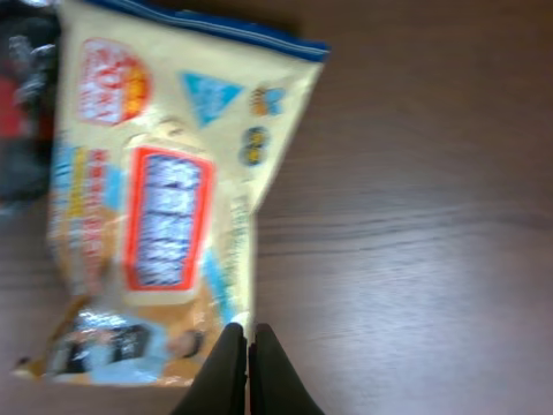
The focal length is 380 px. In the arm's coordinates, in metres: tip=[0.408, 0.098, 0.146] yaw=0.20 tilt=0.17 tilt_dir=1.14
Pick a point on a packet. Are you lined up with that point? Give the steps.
Packet: at (186, 82)
Going straight down, the gripper lands at: (225, 207)
Error right in the picture ~ -0.019 m
Error up in the picture ~ 0.066 m
Picture right, in the arm's axes = (cos(yaw), sin(yaw)) = (cos(0.20), sin(0.20)) = (0.980, 0.199)
Picture up, in the arm's axes = (-sin(yaw), cos(yaw)) = (-0.199, 0.980)
Move = error right * picture right + error up * picture up = -0.019 * (0.980, 0.199) + 0.066 * (-0.199, 0.980) = (-0.032, 0.061) m
Goal = tip + move = (0.408, 0.098) + (-0.032, 0.061) = (0.376, 0.159) m
Distance to move = sqrt((-0.032)**2 + 0.061**2) = 0.069 m
Lined up (within 0.02 m)? 0.069 >= 0.02, so no
